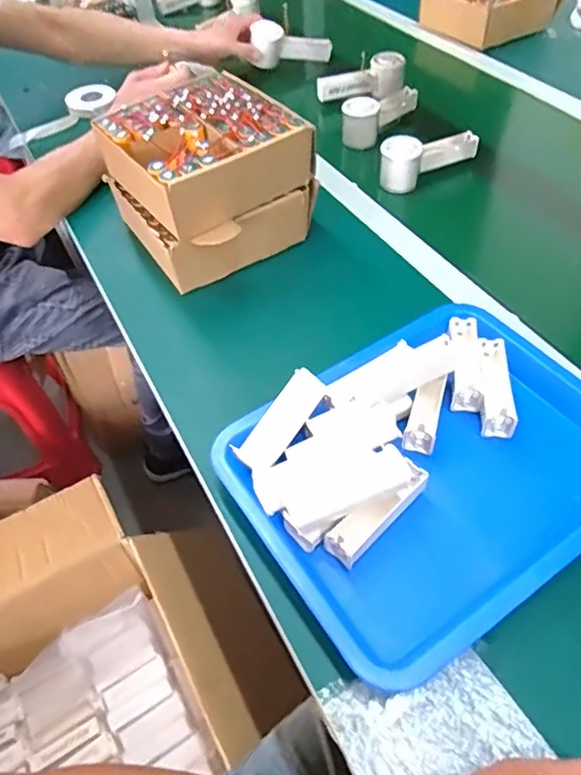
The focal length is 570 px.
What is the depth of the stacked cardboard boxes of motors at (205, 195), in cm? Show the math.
Edges: (120, 214), (315, 131)
True size ≈ 25.7 cm
Apparent size = √((315 - 120)² + (214 - 131)²) = 212 px
Distance from the camera = focal length × true size / apparent size = 570 × 25.7 / 212 = 69.1 cm
